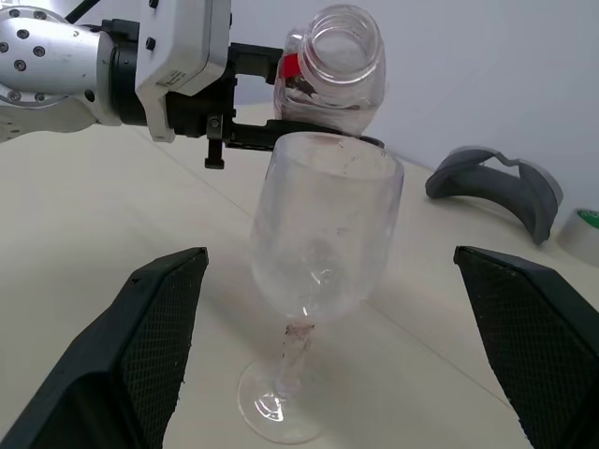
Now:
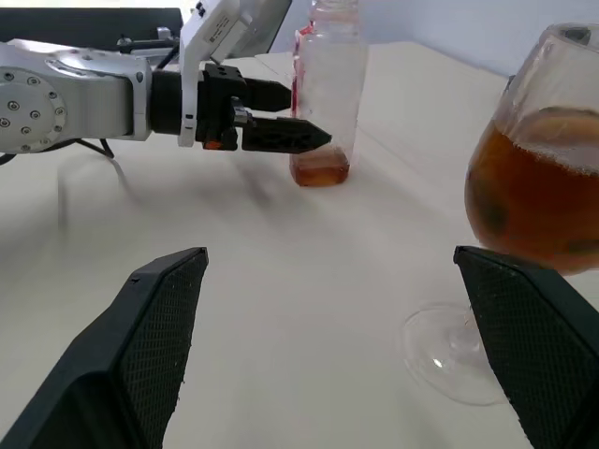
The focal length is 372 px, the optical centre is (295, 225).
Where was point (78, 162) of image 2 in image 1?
out of view
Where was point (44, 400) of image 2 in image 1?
on the gripper
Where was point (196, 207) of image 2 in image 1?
[38, 280]
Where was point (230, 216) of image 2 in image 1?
[78, 286]
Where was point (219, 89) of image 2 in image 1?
moved
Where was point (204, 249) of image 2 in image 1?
on the gripper
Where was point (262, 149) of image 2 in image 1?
moved
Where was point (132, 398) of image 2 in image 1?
on the gripper
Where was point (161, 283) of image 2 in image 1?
on the gripper
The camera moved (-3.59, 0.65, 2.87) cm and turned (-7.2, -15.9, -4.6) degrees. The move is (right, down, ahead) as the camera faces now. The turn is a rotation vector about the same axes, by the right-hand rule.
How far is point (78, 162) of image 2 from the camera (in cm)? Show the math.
Match in image 1: out of view, so can't triangulate
Depth by eye: about 37.6 cm
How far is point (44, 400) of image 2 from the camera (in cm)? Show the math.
Match in image 1: it moves with the camera, so can't triangulate
Depth by eye: about 5.4 cm
